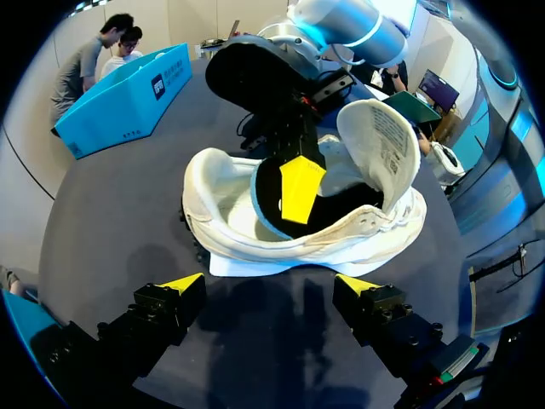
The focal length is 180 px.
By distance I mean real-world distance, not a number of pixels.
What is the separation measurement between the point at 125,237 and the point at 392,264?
36.6 cm

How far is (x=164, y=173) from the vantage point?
0.242 metres

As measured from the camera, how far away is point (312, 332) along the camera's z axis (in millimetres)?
153

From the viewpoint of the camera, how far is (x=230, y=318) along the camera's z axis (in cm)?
15.7

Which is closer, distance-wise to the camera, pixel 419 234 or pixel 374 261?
pixel 374 261

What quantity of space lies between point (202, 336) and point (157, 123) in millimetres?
402

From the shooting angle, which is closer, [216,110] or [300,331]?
[300,331]

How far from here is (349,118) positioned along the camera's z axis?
3.87 inches

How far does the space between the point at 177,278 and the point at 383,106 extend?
0.774ft

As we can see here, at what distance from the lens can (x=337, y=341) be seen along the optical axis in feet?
0.484

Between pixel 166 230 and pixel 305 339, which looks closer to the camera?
pixel 305 339

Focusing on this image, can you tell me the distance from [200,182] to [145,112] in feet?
1.014

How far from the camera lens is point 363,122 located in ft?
0.308

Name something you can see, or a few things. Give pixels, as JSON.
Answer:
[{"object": "dark insole", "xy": [331, 213]}, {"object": "sneaker", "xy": [255, 238]}]

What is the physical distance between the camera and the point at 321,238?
0.109 m

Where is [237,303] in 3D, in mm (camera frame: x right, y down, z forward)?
(-35, 99, 166)

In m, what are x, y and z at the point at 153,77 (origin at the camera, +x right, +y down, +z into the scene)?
(-0.250, -0.278, 0.245)

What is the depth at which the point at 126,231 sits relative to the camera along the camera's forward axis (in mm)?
191
